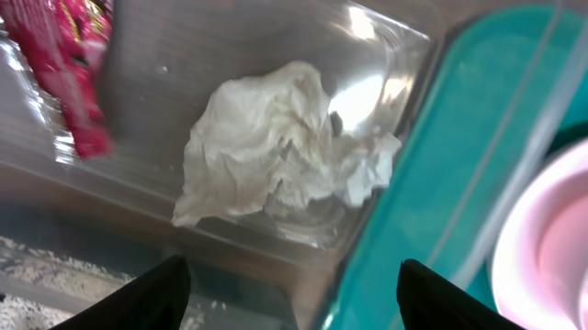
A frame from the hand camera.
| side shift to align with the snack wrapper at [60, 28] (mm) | left by 121 |
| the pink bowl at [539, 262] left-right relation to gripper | right |
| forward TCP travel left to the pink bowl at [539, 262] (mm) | 86 |
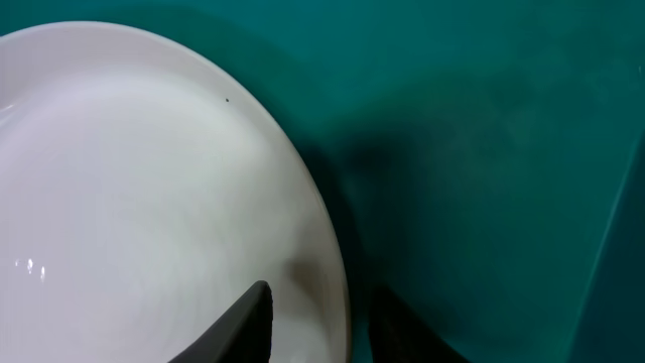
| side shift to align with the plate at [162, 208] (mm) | left by 58 |
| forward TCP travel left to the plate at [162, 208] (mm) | 34 |
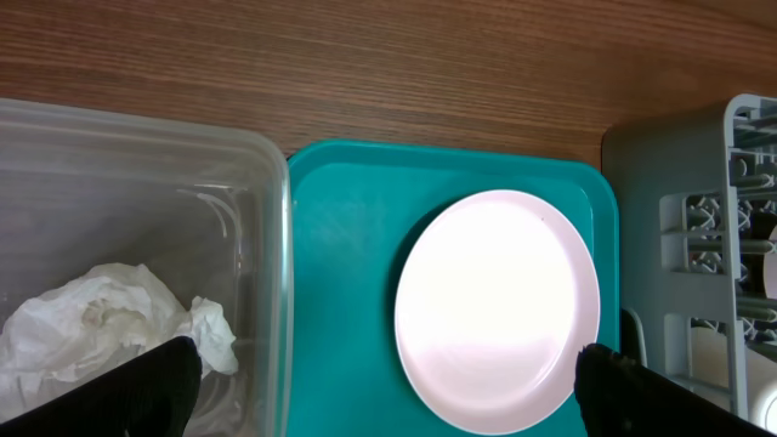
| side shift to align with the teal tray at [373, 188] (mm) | left by 12 |
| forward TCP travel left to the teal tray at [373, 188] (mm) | 207 |
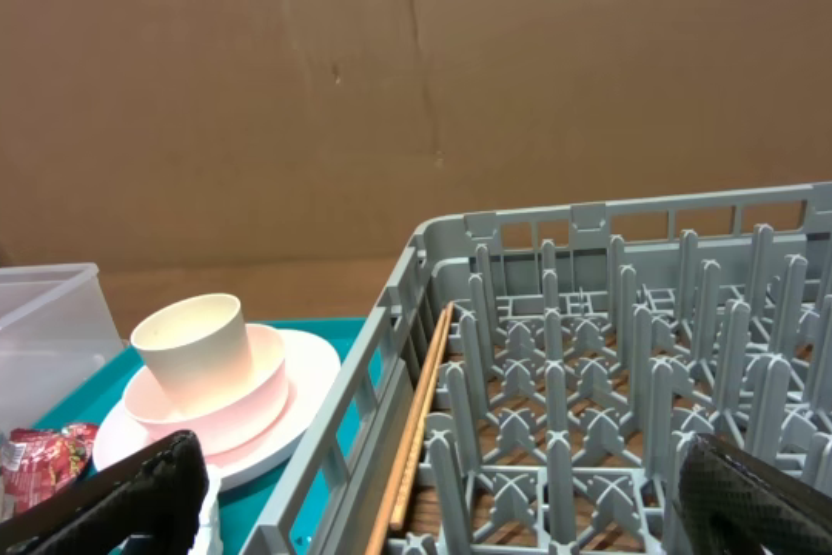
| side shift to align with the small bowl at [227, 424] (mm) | left by 147 |
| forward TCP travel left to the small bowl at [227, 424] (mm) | 193 |
